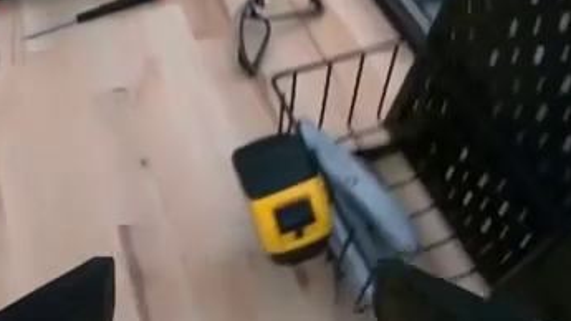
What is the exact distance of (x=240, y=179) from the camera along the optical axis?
1.147 feet

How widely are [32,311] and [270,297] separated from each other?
36.9 centimetres

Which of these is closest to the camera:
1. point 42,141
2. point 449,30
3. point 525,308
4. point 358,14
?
point 525,308

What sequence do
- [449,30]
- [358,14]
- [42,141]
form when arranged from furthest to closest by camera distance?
[358,14] > [42,141] > [449,30]

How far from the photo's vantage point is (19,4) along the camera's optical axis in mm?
577

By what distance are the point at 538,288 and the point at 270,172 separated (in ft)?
0.515

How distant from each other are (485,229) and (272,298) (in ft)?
0.556

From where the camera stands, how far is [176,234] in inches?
17.51

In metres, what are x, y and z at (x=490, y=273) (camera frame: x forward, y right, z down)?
(0.436, 0.153, 0.087)

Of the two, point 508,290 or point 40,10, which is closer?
point 508,290

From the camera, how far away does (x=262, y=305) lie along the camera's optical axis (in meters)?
0.422

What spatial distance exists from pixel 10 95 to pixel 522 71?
1.446ft

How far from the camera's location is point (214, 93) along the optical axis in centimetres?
54.5

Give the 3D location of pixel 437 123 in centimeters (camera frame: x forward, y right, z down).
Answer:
(45.4, 11.8, -2.9)

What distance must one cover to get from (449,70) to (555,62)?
91 mm

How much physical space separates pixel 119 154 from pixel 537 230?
337mm

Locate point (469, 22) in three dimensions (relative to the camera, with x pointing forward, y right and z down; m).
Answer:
(0.402, 0.124, -0.096)

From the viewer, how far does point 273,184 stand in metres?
0.341

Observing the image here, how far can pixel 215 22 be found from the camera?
24.01 inches

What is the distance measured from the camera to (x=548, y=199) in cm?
37.3

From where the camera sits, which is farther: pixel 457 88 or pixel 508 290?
pixel 457 88

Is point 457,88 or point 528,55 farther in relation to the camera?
point 457,88

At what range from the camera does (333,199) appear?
0.407 m
